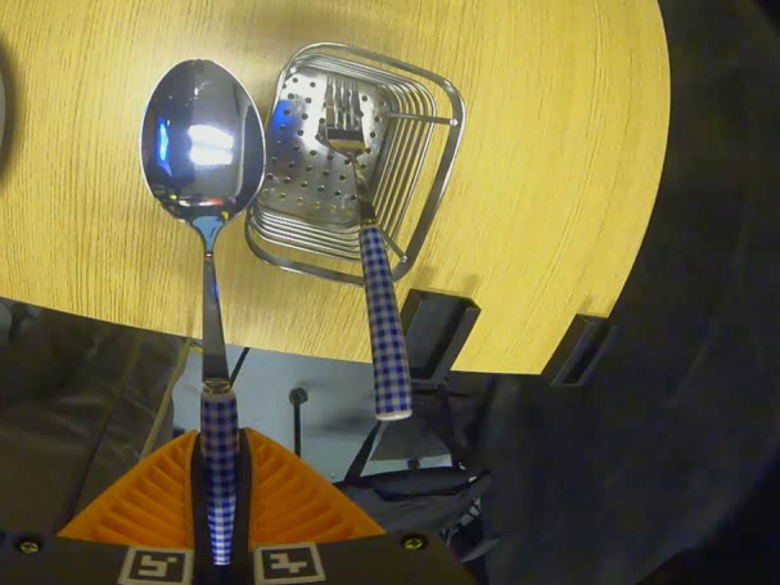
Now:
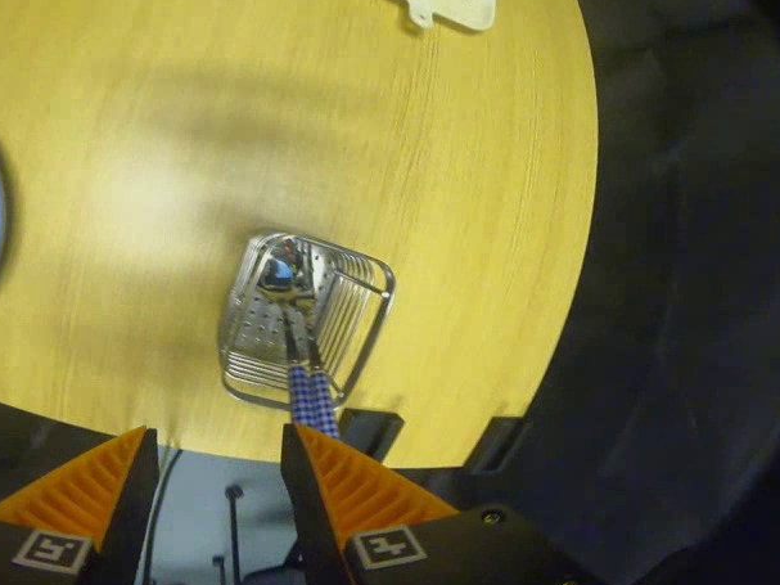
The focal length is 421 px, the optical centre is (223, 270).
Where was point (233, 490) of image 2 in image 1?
[297, 394]
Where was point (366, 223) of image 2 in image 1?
[421, 60]
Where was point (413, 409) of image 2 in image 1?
[489, 295]
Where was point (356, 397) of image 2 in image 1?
[424, 274]
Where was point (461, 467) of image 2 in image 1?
[539, 376]
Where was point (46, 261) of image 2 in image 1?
[55, 137]
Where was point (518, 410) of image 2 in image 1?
[604, 309]
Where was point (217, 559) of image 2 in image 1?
hidden
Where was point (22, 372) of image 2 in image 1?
[42, 264]
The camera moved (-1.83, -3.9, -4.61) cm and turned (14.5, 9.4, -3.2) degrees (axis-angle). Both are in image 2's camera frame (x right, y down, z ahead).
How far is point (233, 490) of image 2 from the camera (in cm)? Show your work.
Same point in image 1: (297, 394)
Lens distortion: too large to triangulate
Estimated depth: about 109.2 cm
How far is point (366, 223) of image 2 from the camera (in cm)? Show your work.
Same point in image 1: (421, 60)
Lens distortion: too large to triangulate
Estimated depth: about 31.2 cm
